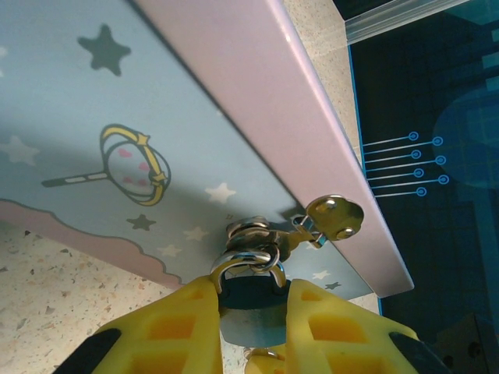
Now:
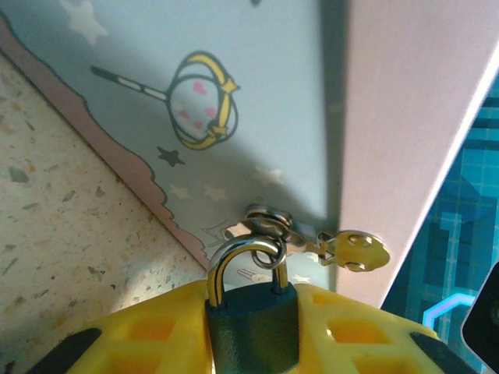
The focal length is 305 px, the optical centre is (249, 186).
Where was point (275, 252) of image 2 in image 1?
moved
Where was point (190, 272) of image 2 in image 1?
hidden
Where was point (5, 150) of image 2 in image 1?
out of view
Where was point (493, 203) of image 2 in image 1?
out of view
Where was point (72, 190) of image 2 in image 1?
[22, 319]
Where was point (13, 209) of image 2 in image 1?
out of view
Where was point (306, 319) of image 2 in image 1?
on the gripper
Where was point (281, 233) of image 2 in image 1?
moved
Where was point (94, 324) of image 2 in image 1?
on the gripper
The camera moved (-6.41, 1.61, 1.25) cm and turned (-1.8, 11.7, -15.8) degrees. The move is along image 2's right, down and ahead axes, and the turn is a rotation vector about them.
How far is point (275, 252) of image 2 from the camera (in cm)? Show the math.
Same point in image 1: it moved, so can't triangulate
Estimated depth ≈ 8.1 cm
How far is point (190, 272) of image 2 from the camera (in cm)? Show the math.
Same point in image 1: hidden, so can't triangulate
Estimated depth ≈ 13.3 cm
